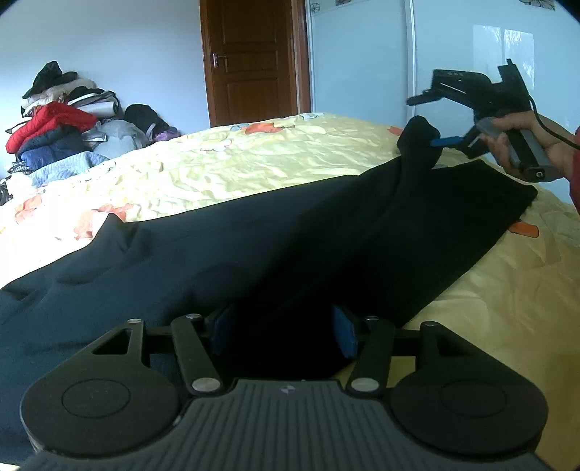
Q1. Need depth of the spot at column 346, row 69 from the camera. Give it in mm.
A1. I'd say 1071 millimeters.

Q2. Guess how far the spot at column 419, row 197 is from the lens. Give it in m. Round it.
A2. Looks like 0.24 meters.

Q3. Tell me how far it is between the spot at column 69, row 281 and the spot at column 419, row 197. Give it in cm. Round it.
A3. Somewhere around 32 centimeters.

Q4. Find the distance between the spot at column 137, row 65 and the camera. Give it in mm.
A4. 1673 millimeters, roughly.

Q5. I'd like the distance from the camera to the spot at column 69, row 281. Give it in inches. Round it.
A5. Close to 7 inches.

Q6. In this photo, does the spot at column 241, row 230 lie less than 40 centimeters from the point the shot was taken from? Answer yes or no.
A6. yes

